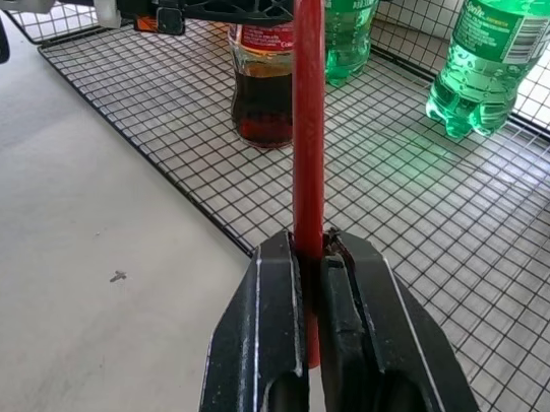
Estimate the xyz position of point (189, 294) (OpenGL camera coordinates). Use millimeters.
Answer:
(-45, -47, -211)

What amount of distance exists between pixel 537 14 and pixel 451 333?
19.6 centimetres

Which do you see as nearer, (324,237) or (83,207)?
(324,237)

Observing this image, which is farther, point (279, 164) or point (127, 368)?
point (279, 164)

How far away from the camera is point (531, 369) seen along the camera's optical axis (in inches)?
7.74

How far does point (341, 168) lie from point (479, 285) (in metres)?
0.115

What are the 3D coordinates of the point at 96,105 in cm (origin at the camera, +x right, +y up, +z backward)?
(-14.1, 8.0, -31.1)

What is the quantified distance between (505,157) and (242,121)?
0.661 ft

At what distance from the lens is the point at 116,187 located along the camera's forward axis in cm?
25.8

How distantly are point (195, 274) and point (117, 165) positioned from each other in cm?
10.5

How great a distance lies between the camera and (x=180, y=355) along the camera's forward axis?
0.189 m

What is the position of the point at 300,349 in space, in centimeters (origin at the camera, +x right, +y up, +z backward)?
(0.4, -2.2, -6.0)

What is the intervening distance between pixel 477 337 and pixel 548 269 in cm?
7.4

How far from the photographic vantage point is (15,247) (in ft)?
0.734

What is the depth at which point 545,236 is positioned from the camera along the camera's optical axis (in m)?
0.256

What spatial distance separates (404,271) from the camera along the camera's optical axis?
0.755 feet

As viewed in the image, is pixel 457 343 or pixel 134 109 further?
pixel 134 109

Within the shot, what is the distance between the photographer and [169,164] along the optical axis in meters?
0.274

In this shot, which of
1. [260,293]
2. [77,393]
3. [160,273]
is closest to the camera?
[260,293]

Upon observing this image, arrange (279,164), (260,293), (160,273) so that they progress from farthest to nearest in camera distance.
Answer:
1. (279,164)
2. (160,273)
3. (260,293)

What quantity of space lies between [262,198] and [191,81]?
14.4 centimetres

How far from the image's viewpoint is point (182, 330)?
0.648ft

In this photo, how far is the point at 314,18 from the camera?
7.6 cm
